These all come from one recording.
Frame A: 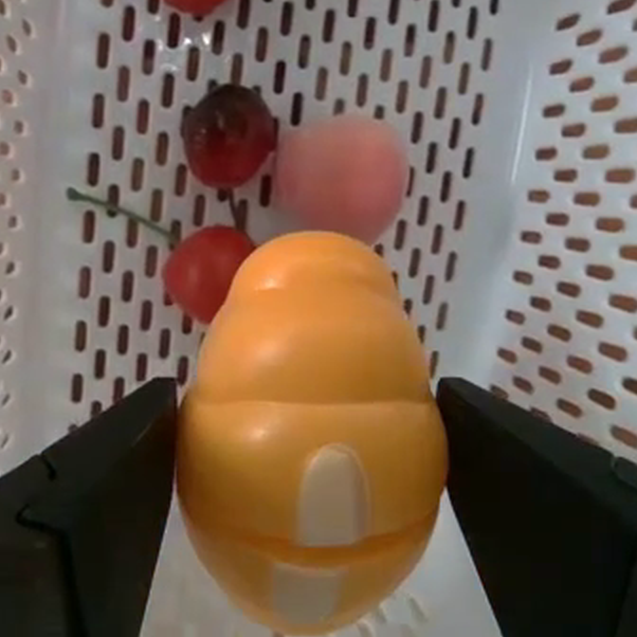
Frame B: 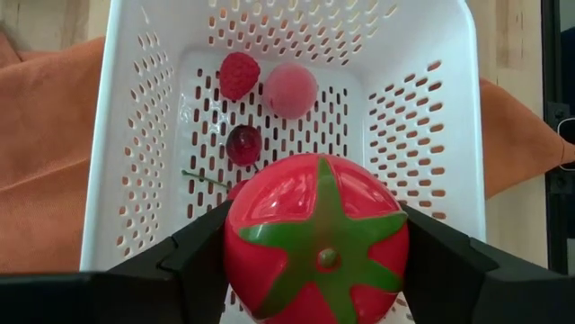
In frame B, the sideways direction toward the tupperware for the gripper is left.
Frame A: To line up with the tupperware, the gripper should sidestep right.
